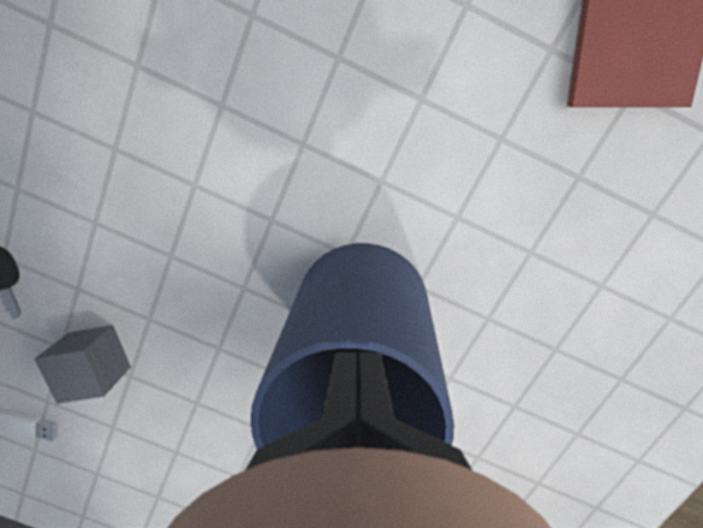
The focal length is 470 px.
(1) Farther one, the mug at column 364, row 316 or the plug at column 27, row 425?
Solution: plug
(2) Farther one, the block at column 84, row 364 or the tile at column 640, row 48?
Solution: block
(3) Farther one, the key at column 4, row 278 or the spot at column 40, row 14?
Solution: key at column 4, row 278
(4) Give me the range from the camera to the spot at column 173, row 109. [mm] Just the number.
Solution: 239
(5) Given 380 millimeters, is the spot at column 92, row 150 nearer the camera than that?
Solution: Yes.
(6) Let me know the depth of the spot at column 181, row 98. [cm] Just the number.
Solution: 23.7
